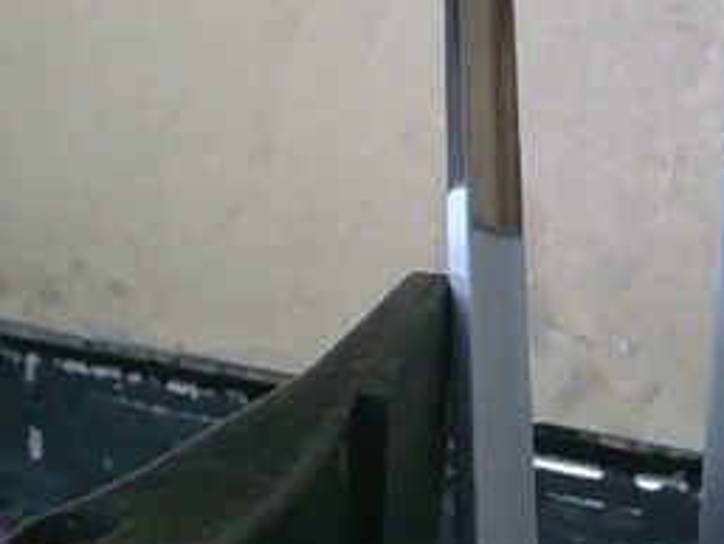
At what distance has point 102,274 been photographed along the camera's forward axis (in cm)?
41.1

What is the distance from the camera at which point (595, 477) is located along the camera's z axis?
0.979ft

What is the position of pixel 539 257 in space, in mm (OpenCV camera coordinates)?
(43, -3, 294)

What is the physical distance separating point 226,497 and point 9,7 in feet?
1.121

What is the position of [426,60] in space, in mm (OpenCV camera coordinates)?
(16, -52, 298)

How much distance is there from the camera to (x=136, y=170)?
0.383 m

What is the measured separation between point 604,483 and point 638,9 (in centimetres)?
11.6

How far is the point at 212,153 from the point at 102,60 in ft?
0.157

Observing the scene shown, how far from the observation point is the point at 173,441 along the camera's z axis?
407 mm

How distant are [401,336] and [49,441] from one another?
13.80 inches

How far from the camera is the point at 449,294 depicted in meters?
0.137

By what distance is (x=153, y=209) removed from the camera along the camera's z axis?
38.4 centimetres

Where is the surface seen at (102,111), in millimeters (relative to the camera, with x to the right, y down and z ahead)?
(-75, -49, 386)

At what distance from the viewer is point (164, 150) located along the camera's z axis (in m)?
0.373

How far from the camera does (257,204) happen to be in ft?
1.160

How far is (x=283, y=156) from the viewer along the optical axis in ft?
1.118

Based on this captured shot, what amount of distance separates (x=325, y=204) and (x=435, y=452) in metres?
0.215
